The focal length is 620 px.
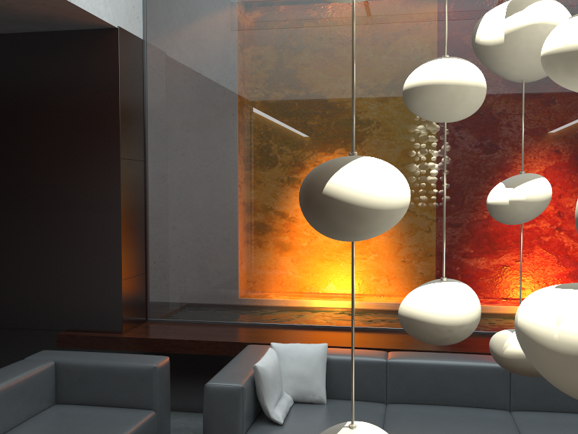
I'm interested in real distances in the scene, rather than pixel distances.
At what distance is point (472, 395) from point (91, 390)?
2.38 metres

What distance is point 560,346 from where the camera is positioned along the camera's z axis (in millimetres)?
416

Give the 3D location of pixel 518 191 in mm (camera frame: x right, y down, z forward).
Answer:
(264, -30, 711)

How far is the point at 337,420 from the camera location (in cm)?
362

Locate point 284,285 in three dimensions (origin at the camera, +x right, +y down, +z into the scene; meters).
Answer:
(-0.04, 0.57, 5.17)

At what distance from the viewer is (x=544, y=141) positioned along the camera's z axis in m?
4.72

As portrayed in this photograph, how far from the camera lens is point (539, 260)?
4760mm

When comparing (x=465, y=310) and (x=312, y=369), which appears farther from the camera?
(x=312, y=369)

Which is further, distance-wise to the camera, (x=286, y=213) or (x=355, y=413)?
(x=286, y=213)

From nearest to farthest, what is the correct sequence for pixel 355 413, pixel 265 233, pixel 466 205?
pixel 355 413, pixel 466 205, pixel 265 233

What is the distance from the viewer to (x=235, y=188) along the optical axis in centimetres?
522

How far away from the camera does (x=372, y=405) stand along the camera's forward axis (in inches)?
153

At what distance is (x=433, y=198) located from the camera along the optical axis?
490 centimetres

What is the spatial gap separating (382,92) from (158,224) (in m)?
2.19

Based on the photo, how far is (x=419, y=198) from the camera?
4.92 m

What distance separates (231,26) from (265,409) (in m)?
3.14

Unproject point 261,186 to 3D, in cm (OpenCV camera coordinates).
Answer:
(-23, -26, 518)

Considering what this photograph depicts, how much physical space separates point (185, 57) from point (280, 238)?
5.66 ft

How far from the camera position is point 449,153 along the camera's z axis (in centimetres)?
486

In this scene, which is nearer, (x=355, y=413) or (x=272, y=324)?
(x=355, y=413)

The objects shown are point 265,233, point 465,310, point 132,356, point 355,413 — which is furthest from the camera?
point 265,233

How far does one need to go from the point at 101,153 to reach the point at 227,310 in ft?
5.39

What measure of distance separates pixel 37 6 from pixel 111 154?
1.18 m
